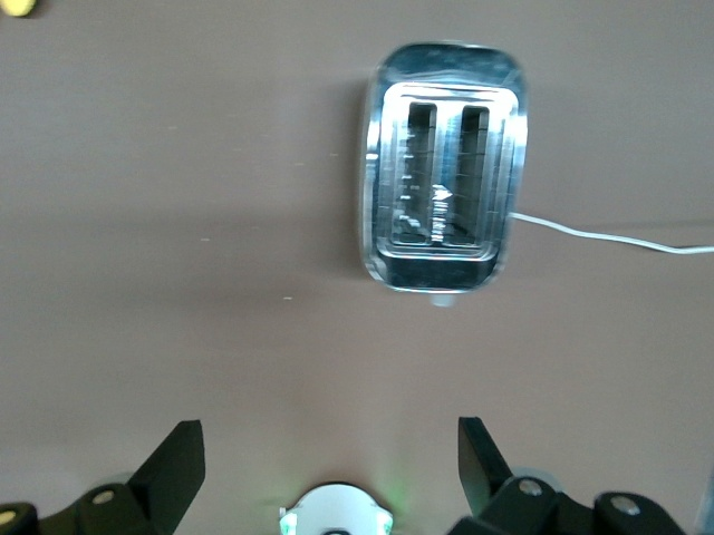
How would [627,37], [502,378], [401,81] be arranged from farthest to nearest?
[502,378]
[627,37]
[401,81]

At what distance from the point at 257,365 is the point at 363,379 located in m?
0.168

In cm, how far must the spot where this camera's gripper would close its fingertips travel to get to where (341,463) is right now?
62.6

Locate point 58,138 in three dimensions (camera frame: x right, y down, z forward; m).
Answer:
(-0.405, -0.175, 0.574)

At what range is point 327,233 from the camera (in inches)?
24.52

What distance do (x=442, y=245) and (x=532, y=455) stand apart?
49.1 centimetres

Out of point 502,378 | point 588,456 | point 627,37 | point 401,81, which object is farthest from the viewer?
point 588,456

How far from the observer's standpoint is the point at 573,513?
10.2cm

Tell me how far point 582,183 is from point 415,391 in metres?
0.404

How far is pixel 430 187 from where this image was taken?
17.44 inches

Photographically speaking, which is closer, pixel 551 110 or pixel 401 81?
pixel 401 81

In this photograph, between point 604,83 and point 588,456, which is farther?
point 588,456

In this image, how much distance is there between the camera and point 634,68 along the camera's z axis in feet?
1.895

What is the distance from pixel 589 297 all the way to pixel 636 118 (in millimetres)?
264

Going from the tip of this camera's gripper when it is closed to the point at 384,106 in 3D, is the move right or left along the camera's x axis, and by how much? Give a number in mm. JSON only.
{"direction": "right", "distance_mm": 34}

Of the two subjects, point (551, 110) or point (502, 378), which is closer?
point (551, 110)

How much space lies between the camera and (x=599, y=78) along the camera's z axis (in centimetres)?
58.0

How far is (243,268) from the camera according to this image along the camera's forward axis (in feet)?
2.074

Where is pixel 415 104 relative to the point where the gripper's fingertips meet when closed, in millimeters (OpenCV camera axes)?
(64, -218, 247)

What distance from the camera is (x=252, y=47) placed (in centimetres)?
55.5

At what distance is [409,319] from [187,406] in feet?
1.253

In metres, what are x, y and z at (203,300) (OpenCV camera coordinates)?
(-0.233, 0.047, 0.643)

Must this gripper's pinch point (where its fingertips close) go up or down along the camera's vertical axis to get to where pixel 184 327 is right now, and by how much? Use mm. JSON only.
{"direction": "down", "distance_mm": 28}

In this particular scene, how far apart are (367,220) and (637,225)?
0.443 meters

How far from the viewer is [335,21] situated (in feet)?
1.806

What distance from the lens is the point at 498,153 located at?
42.6cm

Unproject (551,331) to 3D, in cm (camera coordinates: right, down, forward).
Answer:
(30.2, 9.8, 67.7)
